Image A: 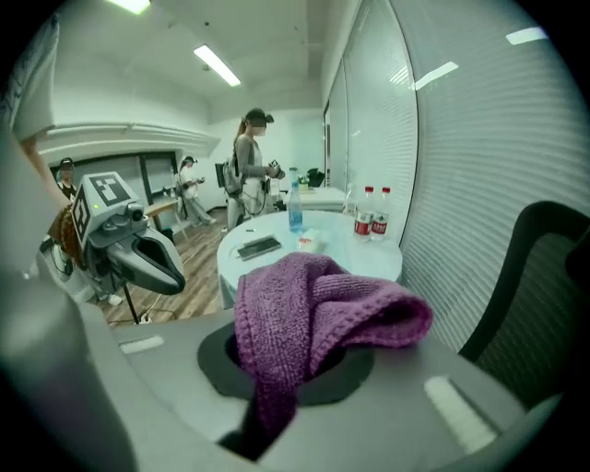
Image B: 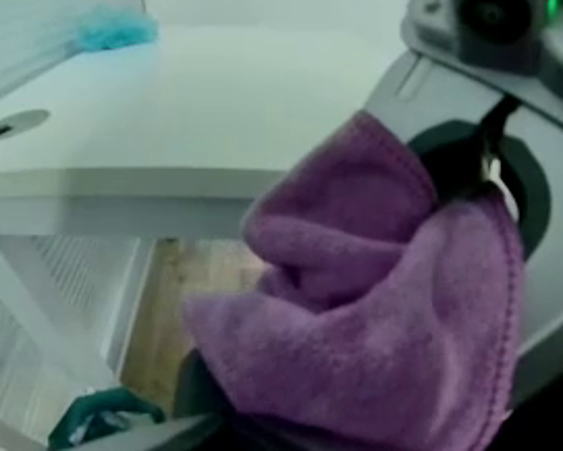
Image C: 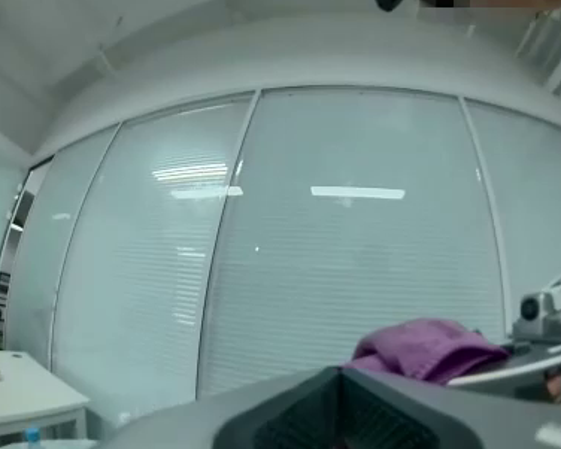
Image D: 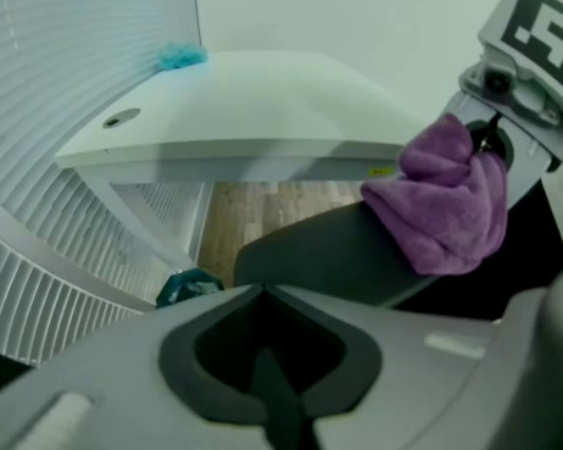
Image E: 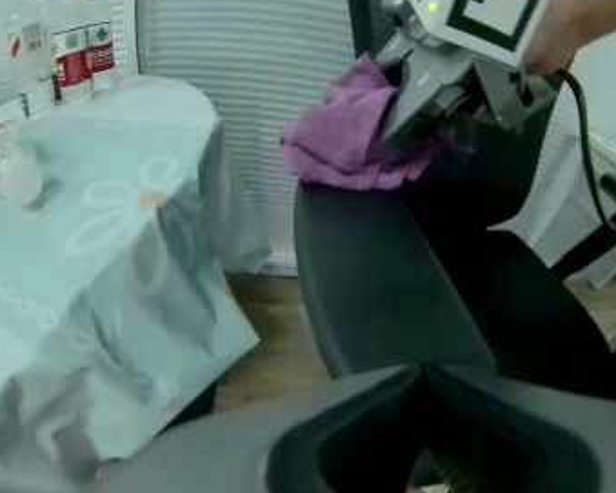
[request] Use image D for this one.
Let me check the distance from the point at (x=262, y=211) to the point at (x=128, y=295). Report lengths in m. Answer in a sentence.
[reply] The point at (x=128, y=295) lies at a distance from the point at (x=262, y=211) of about 0.757 meters.
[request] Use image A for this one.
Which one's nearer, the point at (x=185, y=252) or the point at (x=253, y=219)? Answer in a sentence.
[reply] Between the point at (x=185, y=252) and the point at (x=253, y=219), the lens is nearest to the point at (x=253, y=219).
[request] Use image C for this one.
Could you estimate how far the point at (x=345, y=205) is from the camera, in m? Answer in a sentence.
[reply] Seen from the camera, the point at (x=345, y=205) lies at a depth of 0.838 meters.
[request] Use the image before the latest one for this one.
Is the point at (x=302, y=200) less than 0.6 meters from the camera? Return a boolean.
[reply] false
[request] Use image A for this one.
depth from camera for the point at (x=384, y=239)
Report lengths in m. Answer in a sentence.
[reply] The point at (x=384, y=239) lies at roughly 0.566 meters from the camera.
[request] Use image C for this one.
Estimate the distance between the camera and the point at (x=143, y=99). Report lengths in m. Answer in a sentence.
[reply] The distance between the camera and the point at (x=143, y=99) comes out to 1.617 meters.
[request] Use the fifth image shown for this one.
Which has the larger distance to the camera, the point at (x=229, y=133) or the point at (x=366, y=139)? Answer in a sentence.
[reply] Between the point at (x=229, y=133) and the point at (x=366, y=139), the object deeper in the scene is the point at (x=229, y=133).
